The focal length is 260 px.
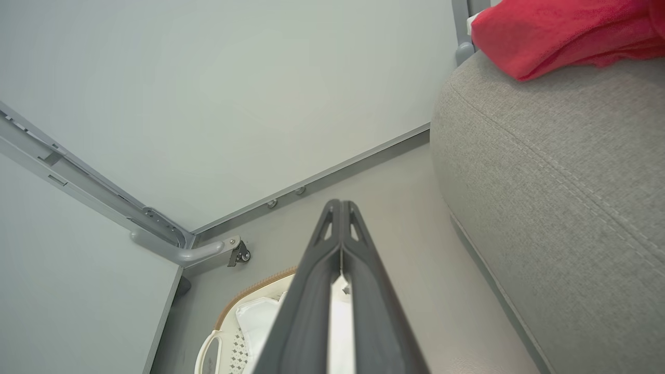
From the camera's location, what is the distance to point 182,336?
2.239 ft

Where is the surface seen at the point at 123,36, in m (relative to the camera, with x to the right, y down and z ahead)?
(-0.403, -0.288, 0.470)

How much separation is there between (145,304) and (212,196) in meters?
0.320

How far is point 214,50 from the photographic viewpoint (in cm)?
51.0

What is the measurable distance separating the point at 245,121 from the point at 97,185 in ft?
1.489

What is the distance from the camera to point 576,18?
6.68 inches

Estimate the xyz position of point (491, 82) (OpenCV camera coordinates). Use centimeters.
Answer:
(17.2, -11.2, 27.1)

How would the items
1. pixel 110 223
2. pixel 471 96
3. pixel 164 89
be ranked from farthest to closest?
1. pixel 110 223
2. pixel 164 89
3. pixel 471 96

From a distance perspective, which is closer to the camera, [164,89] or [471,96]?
[471,96]

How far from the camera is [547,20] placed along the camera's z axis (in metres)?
0.183

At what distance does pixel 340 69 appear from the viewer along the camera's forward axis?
0.565 m

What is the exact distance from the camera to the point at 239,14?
476mm

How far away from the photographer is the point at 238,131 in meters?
0.636

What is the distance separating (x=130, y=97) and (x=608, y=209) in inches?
30.38

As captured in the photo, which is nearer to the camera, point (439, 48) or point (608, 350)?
point (608, 350)

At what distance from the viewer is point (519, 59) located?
0.219 m

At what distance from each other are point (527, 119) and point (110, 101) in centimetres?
75.9

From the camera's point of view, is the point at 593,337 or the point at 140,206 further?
the point at 140,206

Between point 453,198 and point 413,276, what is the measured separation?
0.692 feet

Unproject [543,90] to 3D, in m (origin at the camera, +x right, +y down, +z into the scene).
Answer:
(0.189, -0.086, 0.221)

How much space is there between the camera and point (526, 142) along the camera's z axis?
217mm

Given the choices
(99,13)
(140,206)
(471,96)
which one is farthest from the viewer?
(140,206)

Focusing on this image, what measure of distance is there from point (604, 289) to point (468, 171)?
6.16 inches
